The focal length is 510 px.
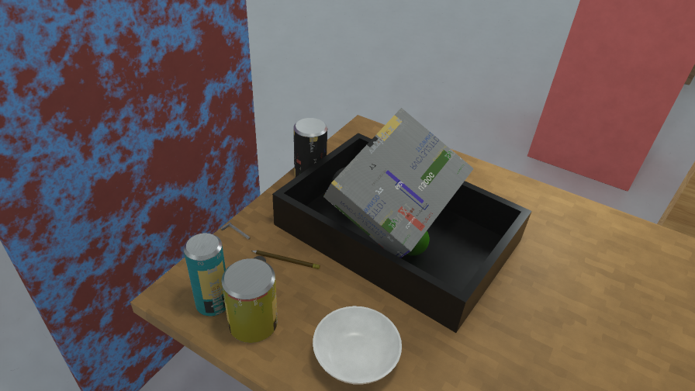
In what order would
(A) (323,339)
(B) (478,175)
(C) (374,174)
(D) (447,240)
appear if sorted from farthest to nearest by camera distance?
(B) (478,175), (D) (447,240), (C) (374,174), (A) (323,339)

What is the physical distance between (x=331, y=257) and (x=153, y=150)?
0.569m

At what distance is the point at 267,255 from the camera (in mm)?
890

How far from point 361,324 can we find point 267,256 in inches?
8.37

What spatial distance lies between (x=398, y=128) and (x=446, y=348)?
36.4 cm

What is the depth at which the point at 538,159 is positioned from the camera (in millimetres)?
2531

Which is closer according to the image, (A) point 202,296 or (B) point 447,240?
(A) point 202,296

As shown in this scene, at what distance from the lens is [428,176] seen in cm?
85.4

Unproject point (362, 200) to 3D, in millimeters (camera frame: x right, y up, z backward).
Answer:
(24, -8, -806)

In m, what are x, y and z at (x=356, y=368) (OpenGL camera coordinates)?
(0.013, -0.247, -0.734)

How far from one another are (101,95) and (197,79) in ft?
0.864

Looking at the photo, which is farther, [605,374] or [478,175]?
[478,175]

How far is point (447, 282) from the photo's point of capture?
0.868 metres

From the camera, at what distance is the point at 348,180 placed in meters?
0.813

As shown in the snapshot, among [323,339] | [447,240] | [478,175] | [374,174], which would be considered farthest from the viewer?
[478,175]

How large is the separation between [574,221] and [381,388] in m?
0.540

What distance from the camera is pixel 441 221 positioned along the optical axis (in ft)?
3.230

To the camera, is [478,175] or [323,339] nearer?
[323,339]

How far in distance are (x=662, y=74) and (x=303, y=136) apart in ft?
5.744

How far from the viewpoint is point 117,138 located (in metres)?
1.102

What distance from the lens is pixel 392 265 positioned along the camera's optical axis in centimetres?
80.5

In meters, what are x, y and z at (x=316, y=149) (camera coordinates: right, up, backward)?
(-0.061, 0.090, -0.998)

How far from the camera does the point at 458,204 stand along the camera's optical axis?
3.243ft
